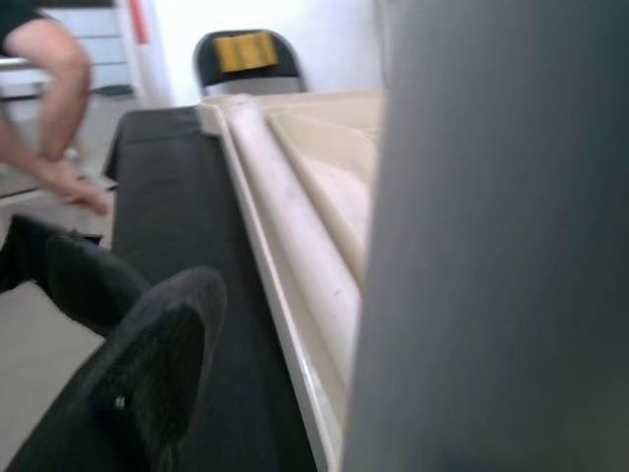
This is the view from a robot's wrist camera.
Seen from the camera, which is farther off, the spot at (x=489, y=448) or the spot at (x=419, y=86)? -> spot at (x=419, y=86)
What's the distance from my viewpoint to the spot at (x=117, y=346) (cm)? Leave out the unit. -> 6.6
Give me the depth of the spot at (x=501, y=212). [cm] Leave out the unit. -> 4.4
